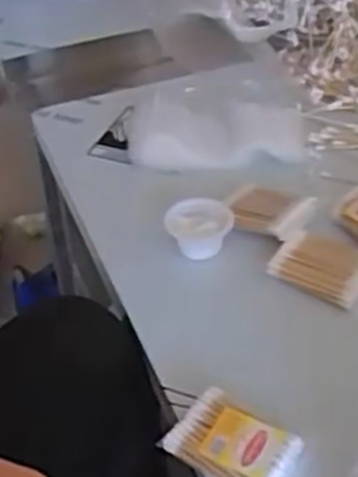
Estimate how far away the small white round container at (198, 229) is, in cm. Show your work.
Edge pixels: (163, 225), (234, 225)
True size ~ 5.8 cm
Size in the image = 234 - 163 = 71 px
Focal length ~ 810 px
Depth = focal length * true size / size in the image = 810 * 5.8 / 71 = 66.2 cm
